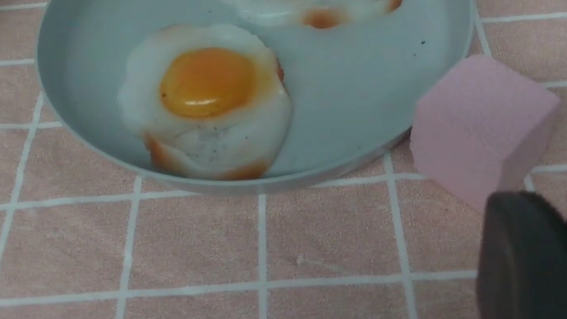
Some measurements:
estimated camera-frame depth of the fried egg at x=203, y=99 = 30 cm
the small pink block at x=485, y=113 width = 5 cm
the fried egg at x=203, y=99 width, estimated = 7 cm
